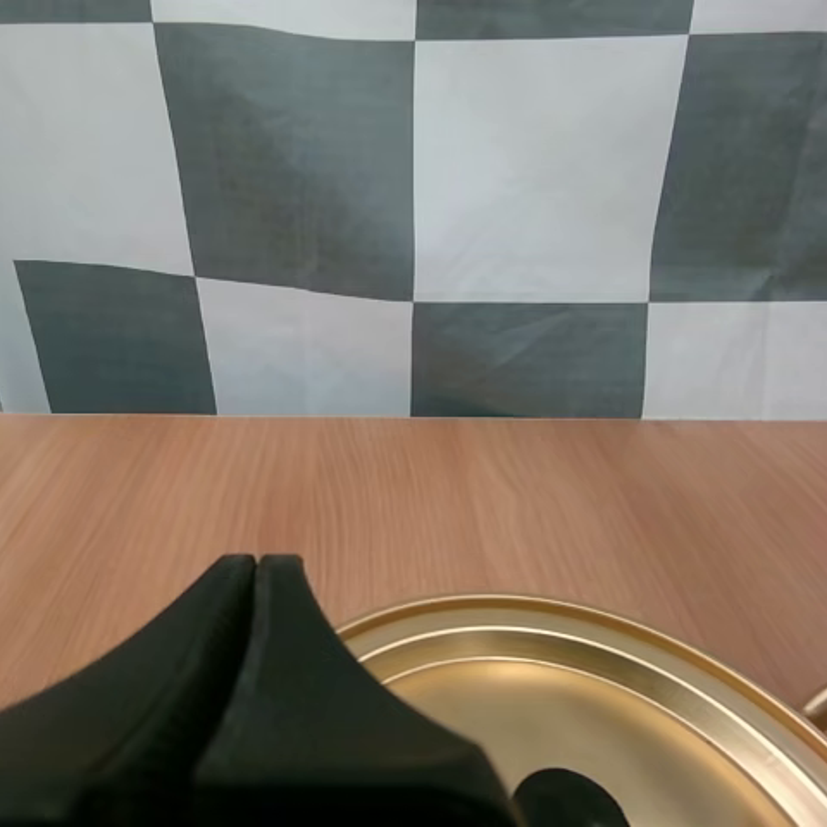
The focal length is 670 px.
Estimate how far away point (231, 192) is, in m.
0.43
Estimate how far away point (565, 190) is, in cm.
41.6
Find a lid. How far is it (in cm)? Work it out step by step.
Position in the image: (631, 715)
Endpoints: (592, 779), (630, 621)
Size in pixels = sqrt((630 - 592)**2 + (779 - 621)**2) = 163 px
True size ~ 4.6 cm
Depth = focal length * true size / size in pixels = 670 * 4.6 / 163 = 18.9 cm
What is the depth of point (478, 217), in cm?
42.2
